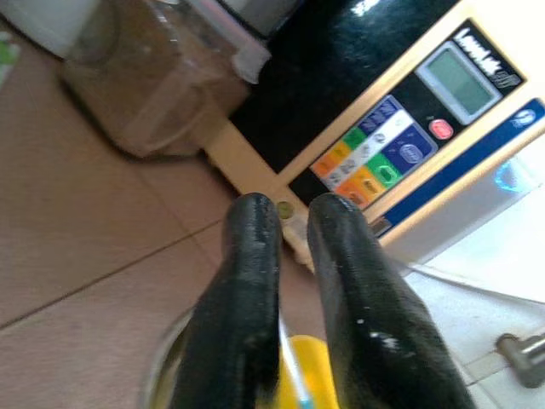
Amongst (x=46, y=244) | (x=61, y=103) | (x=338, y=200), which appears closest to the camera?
(x=338, y=200)

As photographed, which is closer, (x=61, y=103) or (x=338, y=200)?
(x=338, y=200)

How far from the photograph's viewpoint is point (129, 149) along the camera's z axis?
0.928 feet

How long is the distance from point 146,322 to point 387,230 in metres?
0.241

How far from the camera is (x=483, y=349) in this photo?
1.680 feet

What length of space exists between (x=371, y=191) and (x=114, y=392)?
26.6 centimetres

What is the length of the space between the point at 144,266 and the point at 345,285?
19.9 centimetres

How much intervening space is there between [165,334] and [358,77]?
0.269 metres

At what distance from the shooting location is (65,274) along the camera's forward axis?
18.8cm

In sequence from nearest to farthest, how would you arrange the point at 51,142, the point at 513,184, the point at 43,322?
the point at 43,322, the point at 51,142, the point at 513,184

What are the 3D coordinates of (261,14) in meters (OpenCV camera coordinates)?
(-0.011, -0.166, 0.292)

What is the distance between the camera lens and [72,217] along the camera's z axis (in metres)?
0.216

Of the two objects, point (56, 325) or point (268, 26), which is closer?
point (56, 325)

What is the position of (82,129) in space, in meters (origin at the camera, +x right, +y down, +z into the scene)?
(-0.156, -0.062, 0.275)

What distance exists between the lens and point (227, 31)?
25.5cm

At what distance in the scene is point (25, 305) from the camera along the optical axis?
16.3cm

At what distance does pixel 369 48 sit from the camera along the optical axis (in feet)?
1.021

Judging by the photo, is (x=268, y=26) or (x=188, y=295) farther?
(x=268, y=26)

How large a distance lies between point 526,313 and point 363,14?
469 millimetres

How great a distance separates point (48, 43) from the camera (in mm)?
293

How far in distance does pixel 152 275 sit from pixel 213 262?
68 mm

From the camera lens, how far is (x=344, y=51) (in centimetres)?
31.7

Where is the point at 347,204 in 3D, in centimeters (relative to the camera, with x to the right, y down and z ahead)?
(2.0, -0.1, 9.4)
